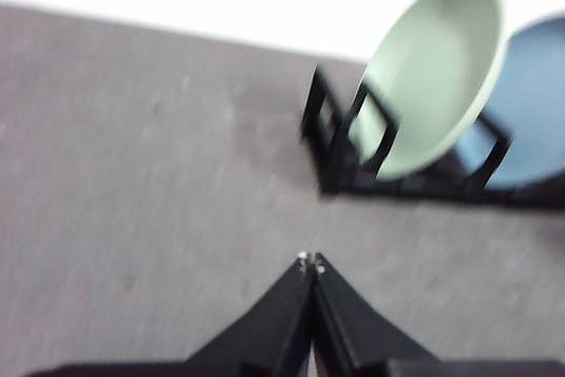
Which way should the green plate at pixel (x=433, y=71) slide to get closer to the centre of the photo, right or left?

Left

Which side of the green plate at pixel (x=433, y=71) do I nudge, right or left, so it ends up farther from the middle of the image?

Left

